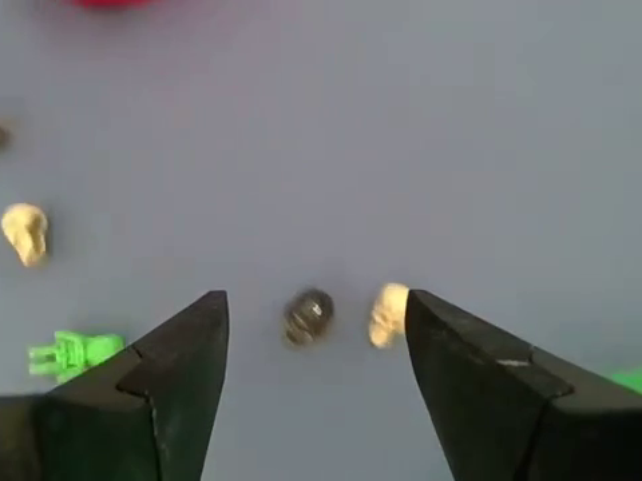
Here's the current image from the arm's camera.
**Which of the spot at pixel [67, 442] and the spot at pixel [248, 358] is at the front, depth-wise?**
the spot at pixel [67, 442]

**Tell me how far it is between the spot at pixel [113, 322] and the spot at pixel [606, 438]. Use inches.**
6.6 inches

**Can you tell how far the spot at pixel [205, 349] is from the camera, in inches?**
3.1 inches

**please estimate depth for the spot at pixel [428, 194]
Use inches.**
7.4 inches

**The spot at pixel [360, 384] — depth, in inches?**
6.9 inches

**the camera and the spot at pixel [113, 322] more than 4 inches apart? Write 1 for yes and 0 for no.**
1

